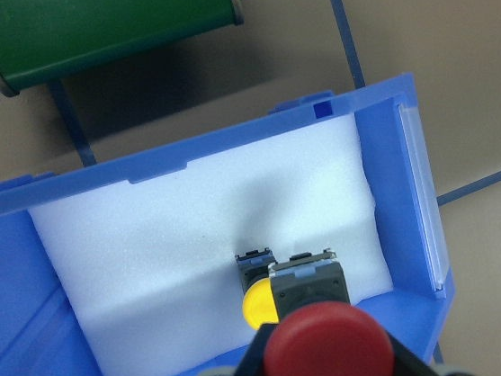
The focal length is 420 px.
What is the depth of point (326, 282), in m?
0.192
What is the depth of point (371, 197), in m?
0.367
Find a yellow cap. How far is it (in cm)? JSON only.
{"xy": [258, 308], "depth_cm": 28.9}
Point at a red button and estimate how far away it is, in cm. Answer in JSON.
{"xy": [328, 355], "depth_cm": 13.0}
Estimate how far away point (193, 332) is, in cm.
34.9
